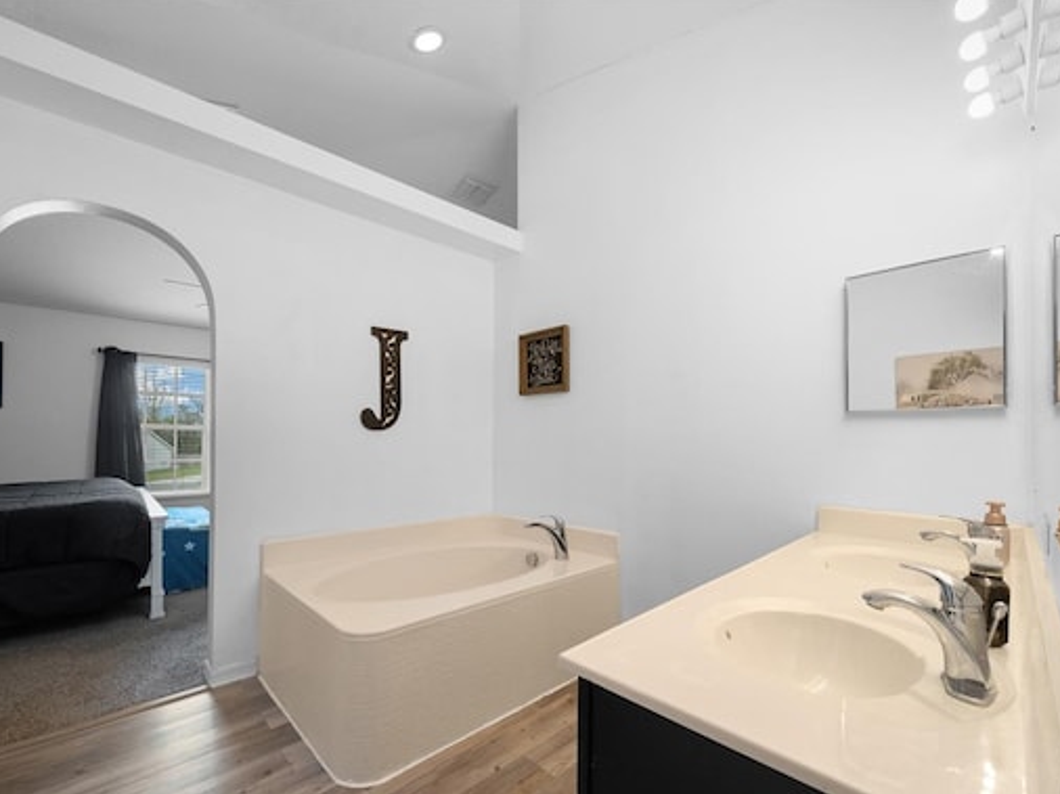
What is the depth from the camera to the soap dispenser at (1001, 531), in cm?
134.8
